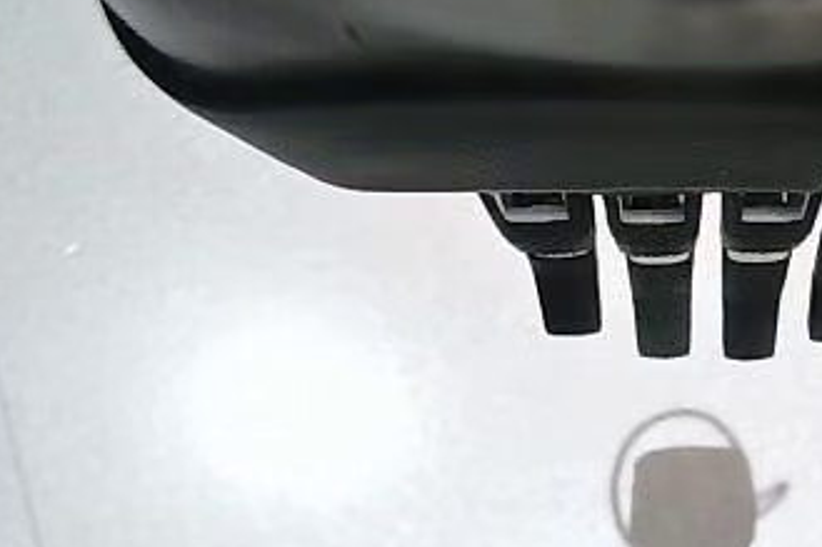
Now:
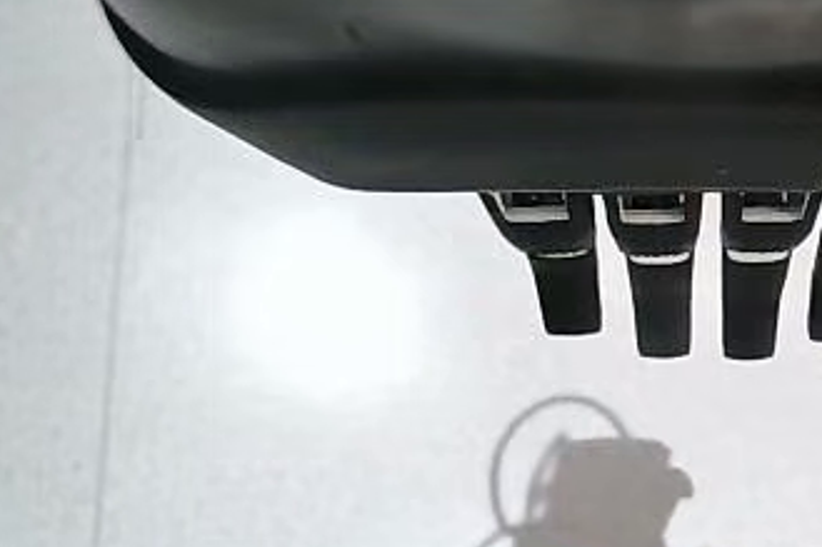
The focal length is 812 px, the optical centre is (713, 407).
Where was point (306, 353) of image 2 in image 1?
[207, 433]
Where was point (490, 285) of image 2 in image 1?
[361, 311]
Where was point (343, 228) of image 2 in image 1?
[204, 306]
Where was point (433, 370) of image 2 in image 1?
[333, 408]
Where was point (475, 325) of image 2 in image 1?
[359, 353]
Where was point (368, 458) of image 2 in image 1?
[299, 509]
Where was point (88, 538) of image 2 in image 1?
out of view
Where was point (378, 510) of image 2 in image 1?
out of view
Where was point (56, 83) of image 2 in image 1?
out of view
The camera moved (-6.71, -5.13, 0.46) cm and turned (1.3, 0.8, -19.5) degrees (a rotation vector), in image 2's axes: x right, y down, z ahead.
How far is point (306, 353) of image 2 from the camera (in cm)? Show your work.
In image 1: (207, 433)
Lens distortion: small
Without the rotation = (207, 433) rotated by (-1.3, -0.8, 19.5) degrees = (210, 278)
Disparity in x = 210 - 306 = -96 px
Pixels from centre = 210 - 713 = -503 px
Depth = (focal length * move right - pixels from centre * move ahead) / disparity = (812 * (-6.71) - (-503) * 0.46) / (-96) = (-5448.52 - (-231.38)) / (-96) = -5217.14 / (-96) = 54.3 cm
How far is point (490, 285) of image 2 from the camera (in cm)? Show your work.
In image 1: (361, 311)
Lens distortion: small
Without the rotation = (361, 311) rotated by (-1.3, -0.8, 19.5) degrees = (398, 215)
Disparity in x = 398 - 490 = -92 px
Pixels from centre = 398 - 713 = -315 px
Depth = (focal length * move right - pixels from centre * move ahead) / disparity = (812 * (-6.71) - (-315) * 0.46) / (-92) = (-5448.52 - (-144.9)) / (-92) = -5303.62 / (-92) = 57.6 cm
